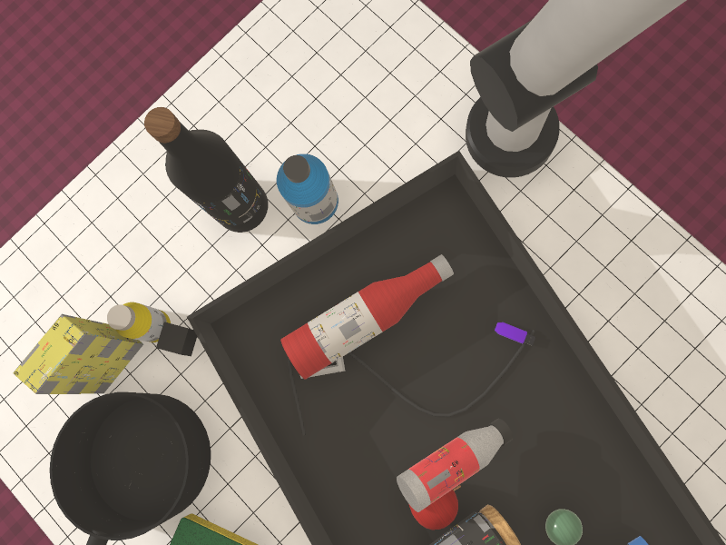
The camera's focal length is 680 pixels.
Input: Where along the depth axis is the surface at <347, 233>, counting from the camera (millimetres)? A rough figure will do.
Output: 896 millimetres
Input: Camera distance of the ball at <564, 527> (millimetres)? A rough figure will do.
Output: 799 millimetres
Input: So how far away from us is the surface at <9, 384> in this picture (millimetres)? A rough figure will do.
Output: 933 millimetres
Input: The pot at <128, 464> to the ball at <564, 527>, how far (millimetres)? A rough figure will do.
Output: 555 millimetres
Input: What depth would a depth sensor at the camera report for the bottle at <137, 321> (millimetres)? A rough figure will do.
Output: 837 millimetres
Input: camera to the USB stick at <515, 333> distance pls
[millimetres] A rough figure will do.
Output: 872 millimetres
